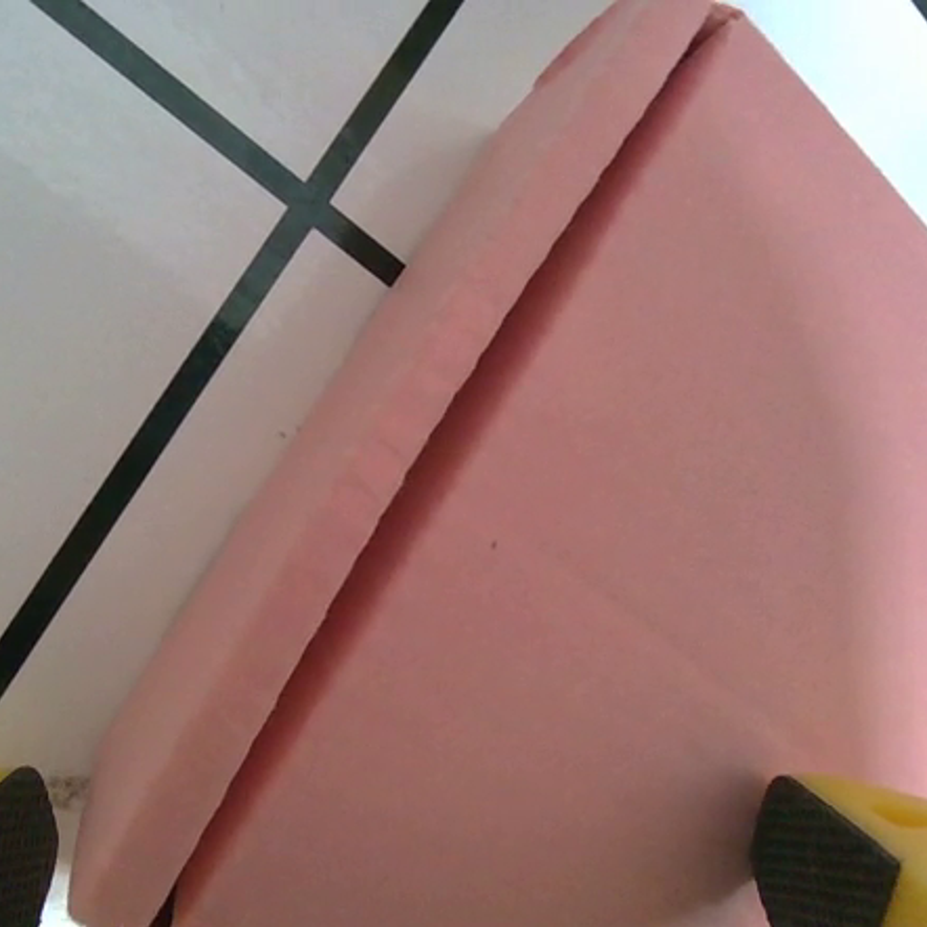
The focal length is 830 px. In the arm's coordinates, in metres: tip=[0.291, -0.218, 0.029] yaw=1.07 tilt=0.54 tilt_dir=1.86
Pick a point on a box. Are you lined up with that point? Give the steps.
Box: pixel (649, 485)
Where the gripper would land: (404, 810)
Gap right in the picture ≈ 0.028 m
Gap up in the picture ≈ 0.037 m
Picture right, in the arm's axes = (cos(yaw), sin(yaw)) = (cos(1.07), sin(1.07)) = (0.480, 0.877)
Picture up, in the arm's axes = (-sin(yaw), cos(yaw)) = (-0.877, 0.480)
Move = gap right · picture right + gap up · picture up = 0.028 · (0.480, 0.877) + 0.037 · (-0.877, 0.480) = (-0.019, 0.042) m
Target = tip + move = (0.291, -0.218) + (-0.019, 0.042) = (0.272, -0.176) m
Distance to move = √((-0.019)² + 0.042²) = 0.046 m
Lined up (within 0.02 m)? 0.046 ≥ 0.02, so no
